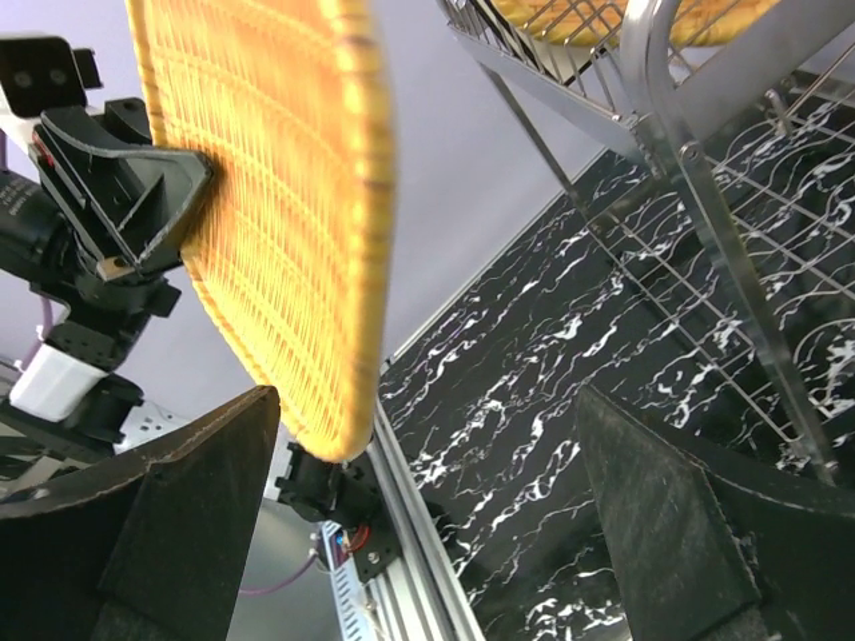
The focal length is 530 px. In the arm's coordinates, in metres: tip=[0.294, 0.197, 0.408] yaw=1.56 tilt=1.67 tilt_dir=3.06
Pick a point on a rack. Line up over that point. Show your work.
Rack: at (651, 94)
Spot straight below the gripper: below the picture
Offset right in the picture ≈ 0.095 m
Offset up in the picture ≈ 0.098 m
Picture right, in the arm's axes = (cos(yaw), sin(yaw)) = (cos(1.56), sin(1.56)) = (0.011, 1.000)
Picture up, in the arm's axes = (-sin(yaw), cos(yaw)) = (-1.000, 0.011)
Move = offset right × picture right + offset up × picture up = 0.095 × (0.011, 1.000) + 0.098 × (-1.000, 0.011) = (-0.097, 0.096) m
Target = tip + move = (0.294, 0.197) + (-0.097, 0.096) = (0.197, 0.293) m
Length of the move = √((-0.097)² + 0.096²) = 0.136 m
Lined up before moving (within 0.02 m)? 0.136 ≥ 0.02, so no
